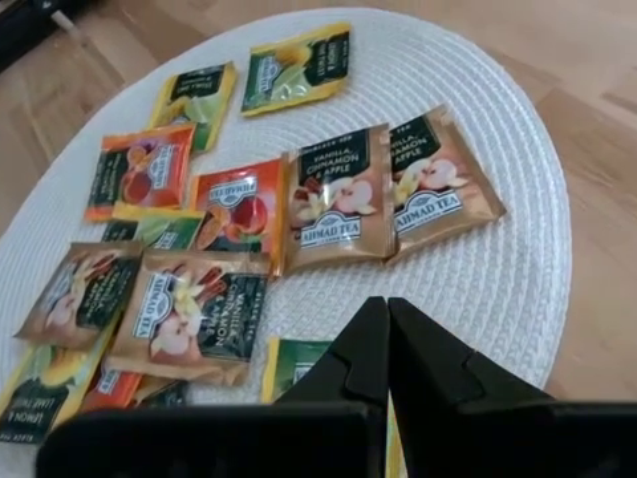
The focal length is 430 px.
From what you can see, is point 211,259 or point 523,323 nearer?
point 523,323

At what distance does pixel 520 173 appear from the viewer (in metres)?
0.194

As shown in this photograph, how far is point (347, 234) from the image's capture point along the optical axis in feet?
0.683

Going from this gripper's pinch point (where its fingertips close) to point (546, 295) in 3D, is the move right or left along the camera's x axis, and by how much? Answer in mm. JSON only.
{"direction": "right", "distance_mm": 72}

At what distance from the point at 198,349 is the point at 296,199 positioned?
9.0 centimetres

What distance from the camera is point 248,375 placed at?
0.633 ft

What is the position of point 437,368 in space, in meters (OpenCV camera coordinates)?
(0.019, 0.020, 0.067)

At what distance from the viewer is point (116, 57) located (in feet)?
1.322

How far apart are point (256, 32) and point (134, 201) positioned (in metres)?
0.160

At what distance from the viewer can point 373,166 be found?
0.222 m

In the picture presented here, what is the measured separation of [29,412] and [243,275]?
5.12 inches

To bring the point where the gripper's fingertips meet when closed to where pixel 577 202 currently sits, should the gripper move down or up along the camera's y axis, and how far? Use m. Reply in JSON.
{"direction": "up", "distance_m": 0.035}

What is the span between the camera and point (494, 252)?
17.9 centimetres

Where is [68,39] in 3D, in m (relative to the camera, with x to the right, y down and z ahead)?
(-0.259, -0.207, 0.461)

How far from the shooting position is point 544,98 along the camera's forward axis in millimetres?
210

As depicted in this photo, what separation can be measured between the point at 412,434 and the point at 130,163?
282 mm

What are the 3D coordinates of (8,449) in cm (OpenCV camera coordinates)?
(-15.9, 10.8, 22.9)

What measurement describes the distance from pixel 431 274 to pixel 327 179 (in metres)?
0.079

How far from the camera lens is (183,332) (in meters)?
0.213

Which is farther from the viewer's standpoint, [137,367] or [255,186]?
[255,186]

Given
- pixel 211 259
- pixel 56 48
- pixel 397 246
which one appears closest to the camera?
pixel 397 246

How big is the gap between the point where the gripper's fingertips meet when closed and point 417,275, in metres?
0.084

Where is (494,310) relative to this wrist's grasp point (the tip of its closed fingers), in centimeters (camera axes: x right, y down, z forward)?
(5.3, 0.9, 6.0)

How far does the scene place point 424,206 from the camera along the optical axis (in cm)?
20.0

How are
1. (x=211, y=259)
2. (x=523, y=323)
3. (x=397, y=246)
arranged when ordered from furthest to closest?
(x=211, y=259), (x=397, y=246), (x=523, y=323)

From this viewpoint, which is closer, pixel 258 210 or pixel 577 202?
pixel 577 202

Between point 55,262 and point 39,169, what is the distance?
11.0 centimetres
